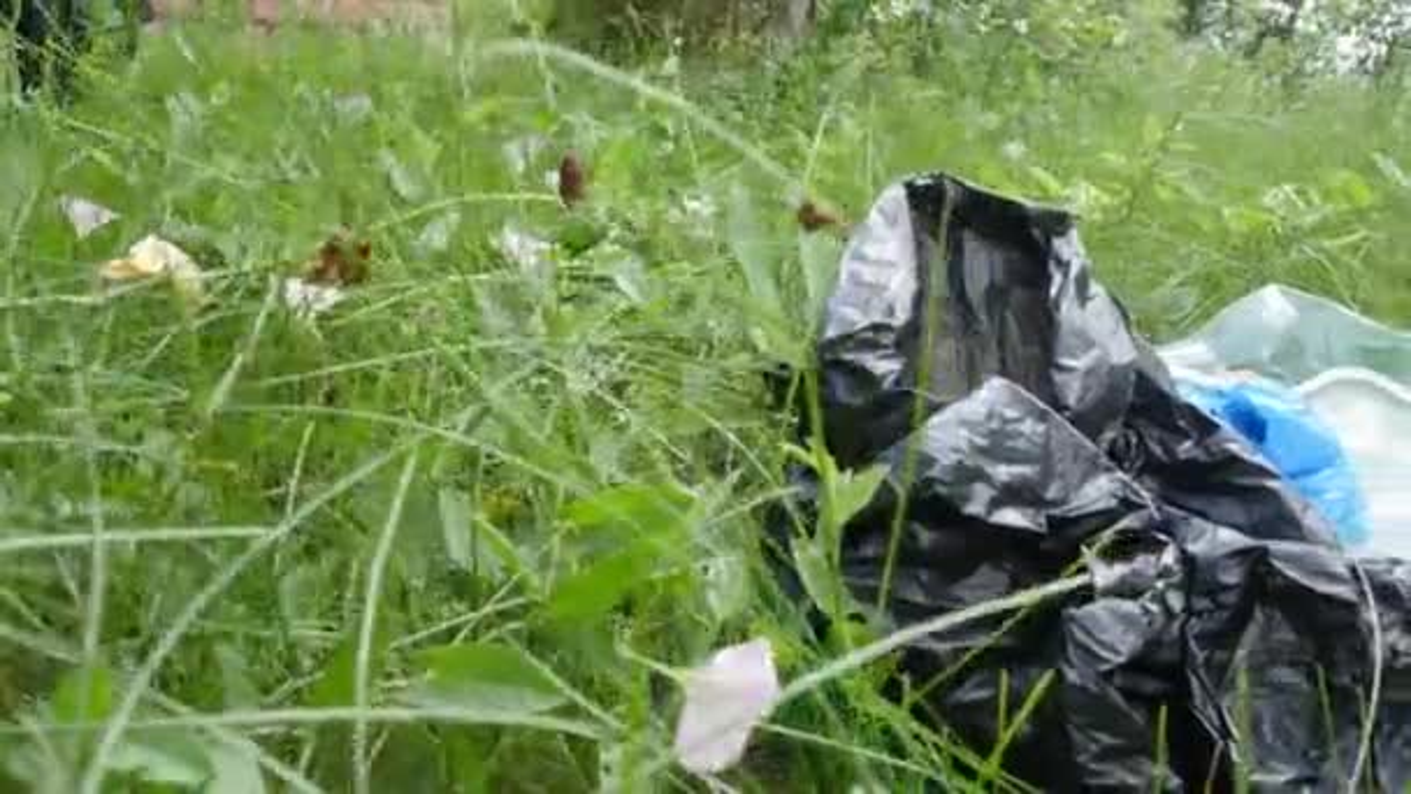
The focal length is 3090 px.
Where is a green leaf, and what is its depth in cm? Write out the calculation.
Position in the image: (483, 679)
Endpoints: (423, 669), (562, 693)
Apparent size = √((562 − 423)² + (693 − 669)²) = 141 px
Actual size ≈ 5.0 cm
Depth = focal length × actual size ÷ apparent size = 3090 × 5.0 ÷ 141 = 109.6 cm
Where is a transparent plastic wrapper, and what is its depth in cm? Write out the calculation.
Position in the image: (1328, 386)
Endpoints: (1242, 298), (1409, 558)
Apparent size = √((1409 − 1242)² + (558 − 298)²) = 309 px
Actual size ≈ 19.0 cm
Depth = focal length × actual size ÷ apparent size = 3090 × 19.0 ÷ 309 = 190.0 cm
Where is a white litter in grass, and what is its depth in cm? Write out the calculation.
Position in the image: (725, 706)
Endpoints: (690, 769), (764, 639)
Apparent size = √((764 − 690)² + (769 − 639)²) = 150 px
Actual size ≈ 5.3 cm
Depth = focal length × actual size ÷ apparent size = 3090 × 5.3 ÷ 150 = 109.2 cm
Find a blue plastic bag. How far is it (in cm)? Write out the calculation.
Position in the image: (1289, 446)
Endpoints: (1182, 379), (1368, 528)
Apparent size = √((1368 − 1182)² + (528 − 379)²) = 238 px
Actual size ≈ 12.8 cm
Depth = focal length × actual size ÷ apparent size = 3090 × 12.8 ÷ 238 = 166.2 cm
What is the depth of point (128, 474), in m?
1.291
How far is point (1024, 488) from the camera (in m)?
1.427
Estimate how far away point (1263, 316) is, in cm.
192.5
